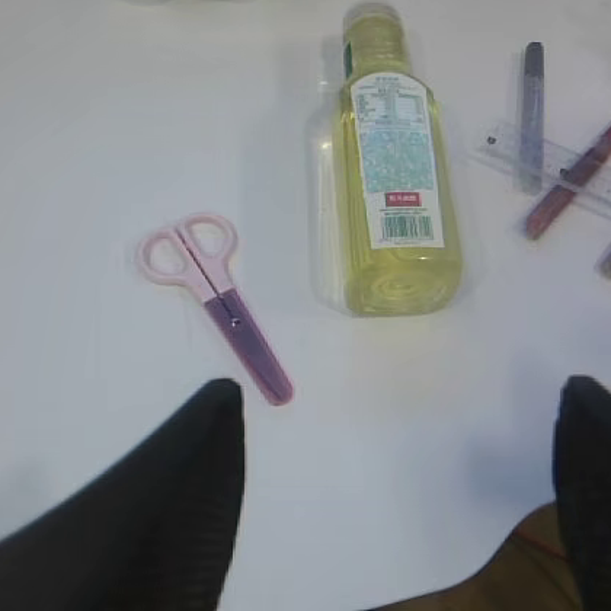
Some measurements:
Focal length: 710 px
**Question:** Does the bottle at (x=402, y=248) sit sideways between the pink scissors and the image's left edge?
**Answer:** no

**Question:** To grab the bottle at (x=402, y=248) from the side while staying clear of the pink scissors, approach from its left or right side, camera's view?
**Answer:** right

